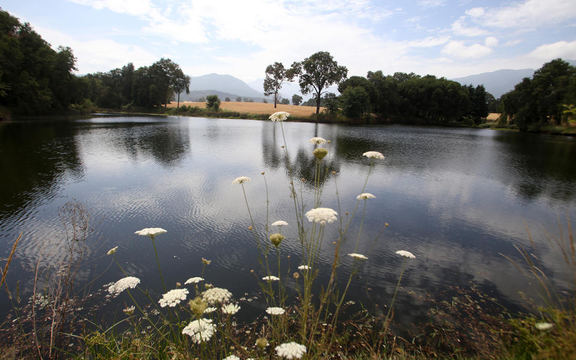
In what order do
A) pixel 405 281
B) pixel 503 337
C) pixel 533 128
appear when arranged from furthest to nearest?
pixel 533 128 > pixel 405 281 > pixel 503 337

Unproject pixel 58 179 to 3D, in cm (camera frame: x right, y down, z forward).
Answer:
(-846, -1, 958)

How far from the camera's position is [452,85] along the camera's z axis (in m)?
56.5

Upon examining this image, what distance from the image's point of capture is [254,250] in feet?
17.7

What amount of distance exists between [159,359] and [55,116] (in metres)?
52.1

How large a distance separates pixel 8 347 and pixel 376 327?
14.2 feet

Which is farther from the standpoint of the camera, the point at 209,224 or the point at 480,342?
the point at 209,224

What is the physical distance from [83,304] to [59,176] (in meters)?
8.83

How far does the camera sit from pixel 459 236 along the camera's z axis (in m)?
6.25

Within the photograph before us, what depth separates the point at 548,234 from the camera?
644 cm

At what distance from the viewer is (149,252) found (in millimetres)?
5223

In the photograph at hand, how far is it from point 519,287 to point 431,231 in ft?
6.93

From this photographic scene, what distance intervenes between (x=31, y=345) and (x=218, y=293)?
2686 millimetres

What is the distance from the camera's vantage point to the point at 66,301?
102 inches

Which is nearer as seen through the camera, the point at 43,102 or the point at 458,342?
the point at 458,342

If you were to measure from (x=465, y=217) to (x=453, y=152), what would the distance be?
45.0 feet

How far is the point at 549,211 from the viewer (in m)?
7.96

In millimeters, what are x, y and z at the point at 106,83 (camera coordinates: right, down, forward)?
(-51545, -27519, 73812)

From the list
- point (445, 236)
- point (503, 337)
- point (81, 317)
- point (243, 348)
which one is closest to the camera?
point (243, 348)

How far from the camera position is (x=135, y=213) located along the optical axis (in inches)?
273

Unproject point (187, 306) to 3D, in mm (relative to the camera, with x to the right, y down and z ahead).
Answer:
(-1449, 1830, 3748)

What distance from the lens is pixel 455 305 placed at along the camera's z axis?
154 inches
